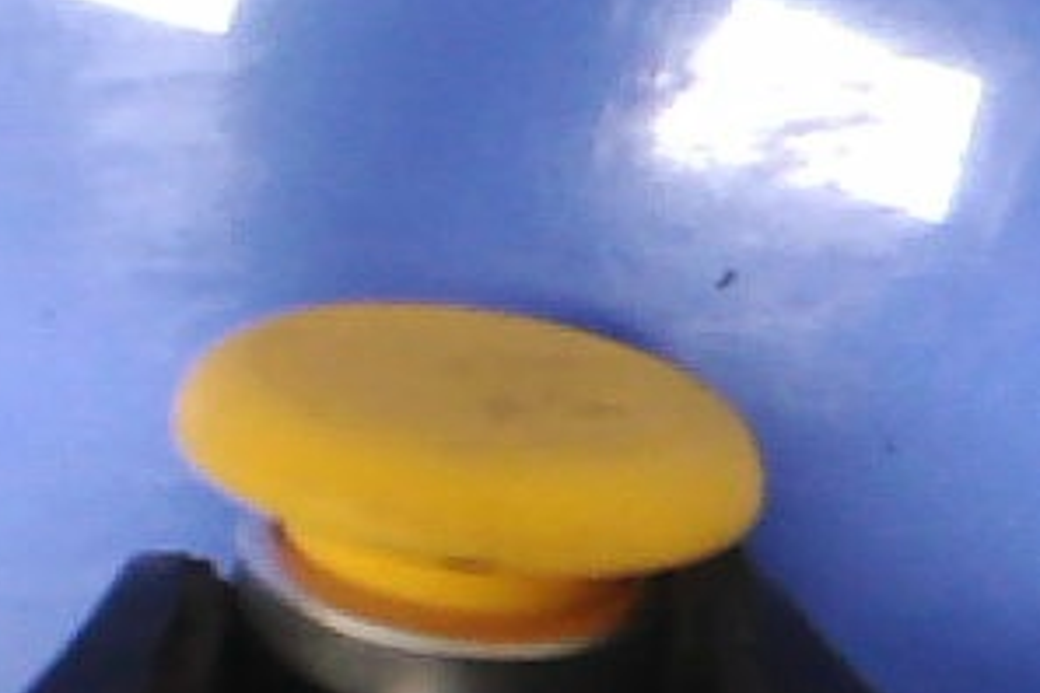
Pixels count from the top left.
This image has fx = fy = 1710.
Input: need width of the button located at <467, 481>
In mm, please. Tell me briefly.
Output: Close to 40 millimeters.
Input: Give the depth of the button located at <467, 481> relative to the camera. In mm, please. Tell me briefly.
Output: That's 108 millimeters.
